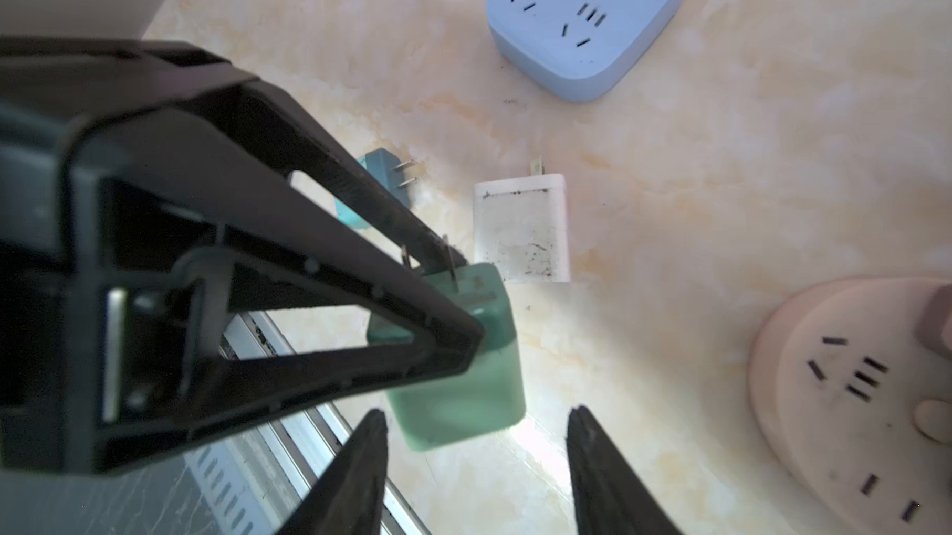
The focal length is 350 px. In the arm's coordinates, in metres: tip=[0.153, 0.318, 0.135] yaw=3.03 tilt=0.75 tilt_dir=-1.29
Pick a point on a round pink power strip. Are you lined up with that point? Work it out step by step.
Round pink power strip: pixel (866, 407)
Where the gripper would land if it went straight down: (545, 365)
Offset right in the image: about 0.132 m
Offset up in the image: about -0.005 m
Image right, in the arm's axes = (cos(yaw), sin(yaw)) = (cos(3.03), sin(3.03)) = (-0.994, 0.111)
Image up, in the arm's axes = (-sin(yaw), cos(yaw)) = (-0.111, -0.994)
Move = offset right * image right + offset up * image up = 0.132 * (-0.994, 0.111) + (-0.005) * (-0.111, -0.994) = (-0.131, 0.020) m
Goal = tip + move = (0.153, 0.318) + (-0.131, 0.020) = (0.022, 0.338) m
Length of the move = sqrt((-0.131)^2 + 0.020^2) = 0.133 m
Lined up (within 0.02 m)? 0.133 >= 0.02, so no
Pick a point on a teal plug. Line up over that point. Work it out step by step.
Teal plug: pixel (379, 162)
Where the gripper would land if it went straight down: (545, 365)
Offset right in the image: about -0.102 m
Offset up in the image: about 0.121 m
Image right, in the arm's axes = (cos(yaw), sin(yaw)) = (cos(3.03), sin(3.03)) = (-0.994, 0.111)
Image up, in the arm's axes = (-sin(yaw), cos(yaw)) = (-0.111, -0.994)
Move = offset right * image right + offset up * image up = -0.102 * (-0.994, 0.111) + 0.121 * (-0.111, -0.994) = (0.088, -0.132) m
Goal = tip + move = (0.153, 0.318) + (0.088, -0.132) = (0.241, 0.186) m
Length of the move = sqrt(0.088^2 + (-0.132)^2) = 0.159 m
Lined up to begin with (within 0.02 m)? 0.159 >= 0.02, so no
